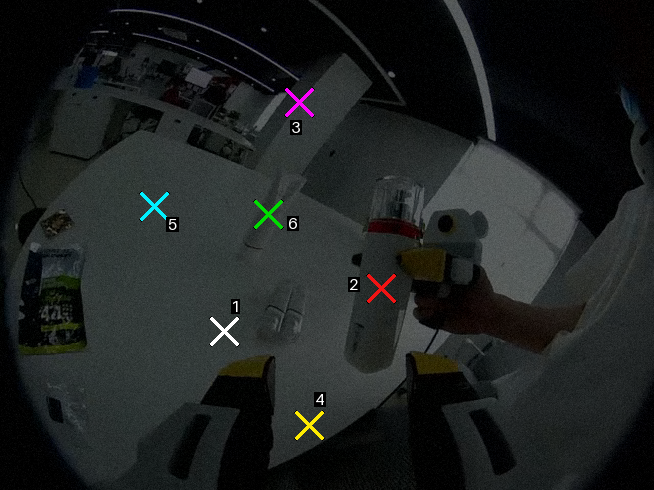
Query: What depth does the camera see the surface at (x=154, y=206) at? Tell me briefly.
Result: Roughly 30.4 cm from the viewpoint.
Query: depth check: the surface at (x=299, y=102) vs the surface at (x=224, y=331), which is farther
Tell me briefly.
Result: That would be the surface at (x=299, y=102).
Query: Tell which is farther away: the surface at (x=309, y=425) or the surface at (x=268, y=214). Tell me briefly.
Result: The more distant is the surface at (x=268, y=214).
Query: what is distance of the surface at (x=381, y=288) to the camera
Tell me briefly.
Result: 16.2 cm, roughly.
